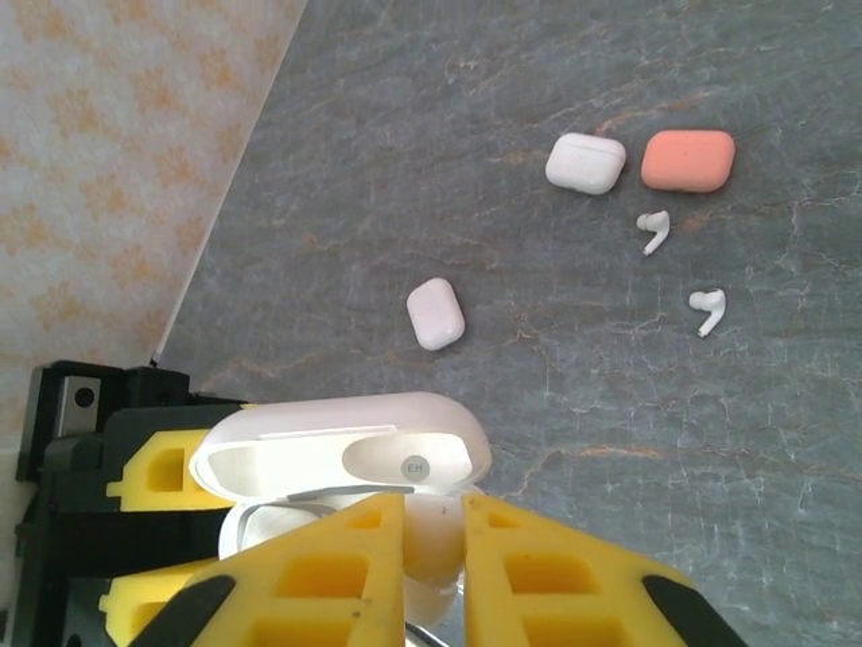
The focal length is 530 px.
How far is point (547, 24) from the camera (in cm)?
48.8
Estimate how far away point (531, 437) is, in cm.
40.0
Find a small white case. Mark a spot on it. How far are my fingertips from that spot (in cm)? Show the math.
Where the fingertips would meet: at (438, 517), depth ≈ 9.3 cm
Small white case: at (435, 313), depth ≈ 44.7 cm
Forward = object depth - fingertip depth = 44.7 - 9.3 = 35.4 cm
Right of the fingertips ≈ -0.1 cm
Down from the fingertips ≈ -4.0 cm
Distance = √(forward² + right² + down²) = √(35.4² + (-0.1)² + (-4.0)²) = 35.6 cm
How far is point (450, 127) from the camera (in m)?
0.516
